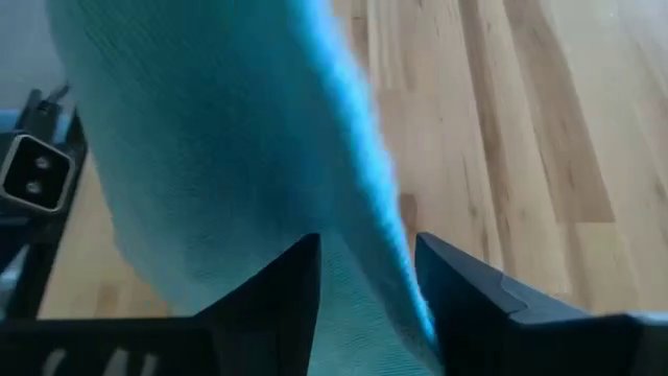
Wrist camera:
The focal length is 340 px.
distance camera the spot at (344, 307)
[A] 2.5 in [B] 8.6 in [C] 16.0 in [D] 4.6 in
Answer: D
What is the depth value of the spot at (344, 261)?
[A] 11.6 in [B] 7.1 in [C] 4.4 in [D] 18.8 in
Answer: C
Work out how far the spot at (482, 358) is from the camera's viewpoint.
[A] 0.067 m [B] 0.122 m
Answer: A
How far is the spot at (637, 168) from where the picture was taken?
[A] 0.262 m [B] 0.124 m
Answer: A
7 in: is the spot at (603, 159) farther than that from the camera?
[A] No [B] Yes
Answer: B
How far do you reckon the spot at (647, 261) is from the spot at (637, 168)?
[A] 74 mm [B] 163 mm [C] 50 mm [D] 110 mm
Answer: A
